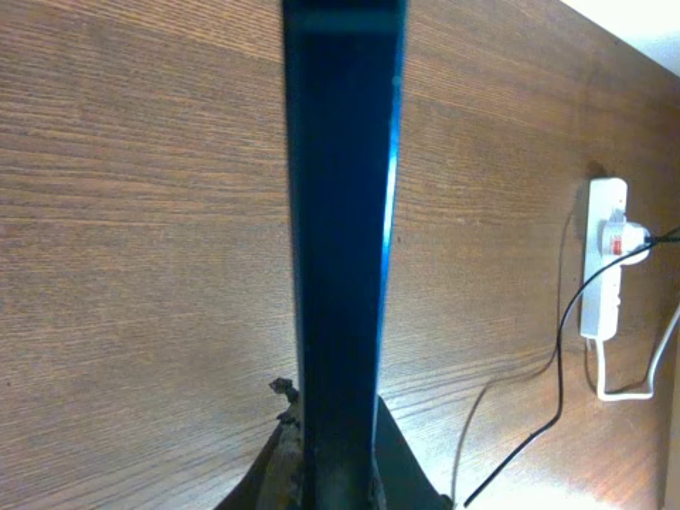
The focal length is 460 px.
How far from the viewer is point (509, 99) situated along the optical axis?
46.3cm

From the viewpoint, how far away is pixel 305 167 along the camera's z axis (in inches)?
1.91

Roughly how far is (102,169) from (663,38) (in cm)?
72.8

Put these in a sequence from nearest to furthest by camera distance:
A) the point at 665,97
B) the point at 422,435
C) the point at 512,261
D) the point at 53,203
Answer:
the point at 53,203 → the point at 422,435 → the point at 512,261 → the point at 665,97

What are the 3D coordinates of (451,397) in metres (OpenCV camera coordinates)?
(0.106, 0.135, 0.435)

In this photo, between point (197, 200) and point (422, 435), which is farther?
point (422, 435)

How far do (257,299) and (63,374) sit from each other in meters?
0.115

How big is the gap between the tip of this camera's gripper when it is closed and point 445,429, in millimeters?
377

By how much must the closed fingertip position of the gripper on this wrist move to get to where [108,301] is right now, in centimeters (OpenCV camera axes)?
(-12.4, -0.9, 15.2)

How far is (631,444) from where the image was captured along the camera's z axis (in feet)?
2.455

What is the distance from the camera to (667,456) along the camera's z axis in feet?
2.864

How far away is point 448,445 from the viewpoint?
43.9 cm

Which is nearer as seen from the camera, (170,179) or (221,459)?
(170,179)

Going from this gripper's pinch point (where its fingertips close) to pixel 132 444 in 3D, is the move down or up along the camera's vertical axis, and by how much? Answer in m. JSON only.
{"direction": "down", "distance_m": 0.073}

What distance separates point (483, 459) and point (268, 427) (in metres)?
0.276

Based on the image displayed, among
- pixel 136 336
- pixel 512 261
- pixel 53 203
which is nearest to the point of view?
pixel 53 203

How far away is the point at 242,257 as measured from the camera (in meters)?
0.294

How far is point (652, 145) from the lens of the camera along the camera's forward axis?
2.349 feet

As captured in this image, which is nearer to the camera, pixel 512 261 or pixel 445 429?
pixel 445 429

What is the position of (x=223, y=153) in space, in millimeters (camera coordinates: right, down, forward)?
(-71, -62, 281)

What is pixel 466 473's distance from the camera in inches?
18.14

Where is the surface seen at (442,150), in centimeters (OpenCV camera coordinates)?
(9.1, -9.2, 40.5)

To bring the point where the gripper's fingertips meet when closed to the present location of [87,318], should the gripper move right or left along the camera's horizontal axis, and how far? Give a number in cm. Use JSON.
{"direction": "left", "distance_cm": 13.3}

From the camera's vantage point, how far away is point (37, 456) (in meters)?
0.231

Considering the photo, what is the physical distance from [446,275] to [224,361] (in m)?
0.219

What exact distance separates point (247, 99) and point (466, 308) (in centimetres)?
27.9
